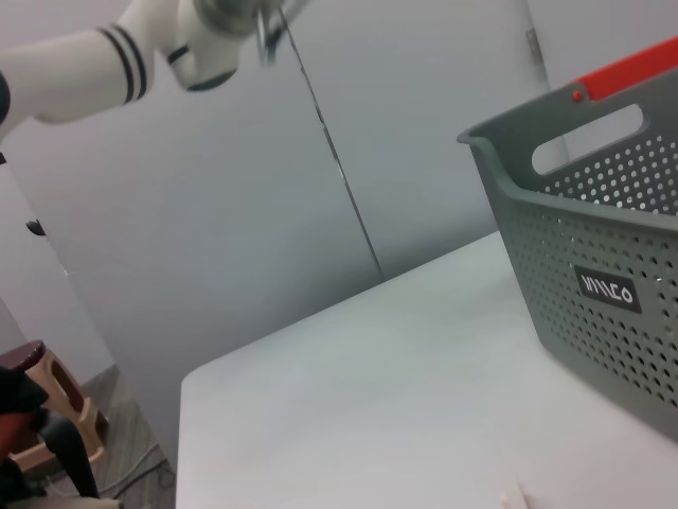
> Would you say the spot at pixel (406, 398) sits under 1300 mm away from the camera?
yes
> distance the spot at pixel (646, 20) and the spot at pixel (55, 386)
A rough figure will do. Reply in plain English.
It's about 2185 mm.
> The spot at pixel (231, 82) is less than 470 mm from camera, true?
no
